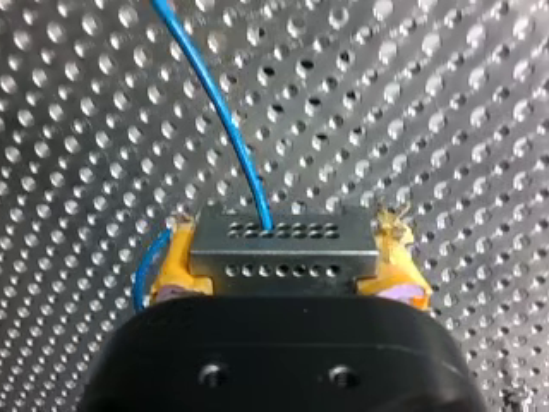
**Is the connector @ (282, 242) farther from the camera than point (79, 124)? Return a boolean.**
False

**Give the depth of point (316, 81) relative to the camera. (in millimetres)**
259 millimetres.

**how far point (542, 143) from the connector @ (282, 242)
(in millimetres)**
192 millimetres.

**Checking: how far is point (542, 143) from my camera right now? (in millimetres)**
259 millimetres.

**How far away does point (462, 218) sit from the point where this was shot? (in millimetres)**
288 millimetres.

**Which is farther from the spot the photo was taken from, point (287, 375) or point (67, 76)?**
Point (67, 76).

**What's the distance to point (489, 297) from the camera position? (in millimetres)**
316 millimetres.

